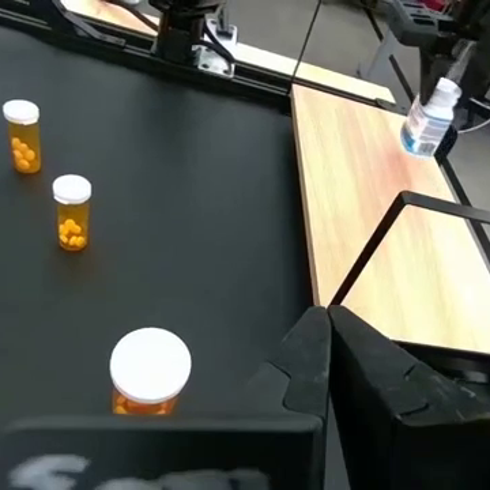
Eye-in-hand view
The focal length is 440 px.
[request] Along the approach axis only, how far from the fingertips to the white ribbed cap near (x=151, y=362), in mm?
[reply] Approx. 116 mm.
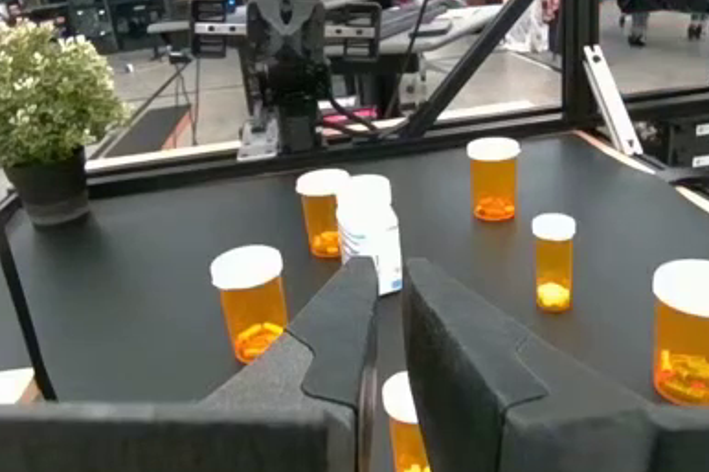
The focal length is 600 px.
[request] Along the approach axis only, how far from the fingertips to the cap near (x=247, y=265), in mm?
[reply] Approx. 247 mm.
